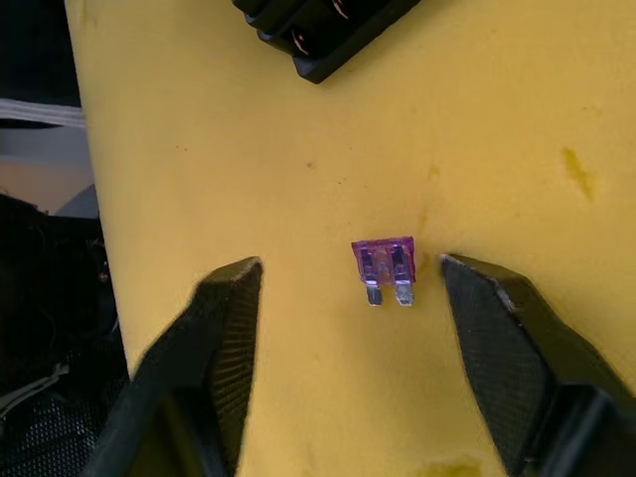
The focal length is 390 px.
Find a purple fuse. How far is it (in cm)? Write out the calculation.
Position in the image: (385, 260)
Endpoints: (359, 275), (415, 270)
Apparent size = √((415 − 359)² + (275 − 270)²) = 56 px
Actual size ≈ 1.5 cm
Distance from the camera = focal length × actual size / apparent size = 390 × 1.5 / 56 = 10.4 cm
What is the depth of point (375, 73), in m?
0.113
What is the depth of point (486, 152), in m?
0.094
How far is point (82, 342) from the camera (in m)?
0.270
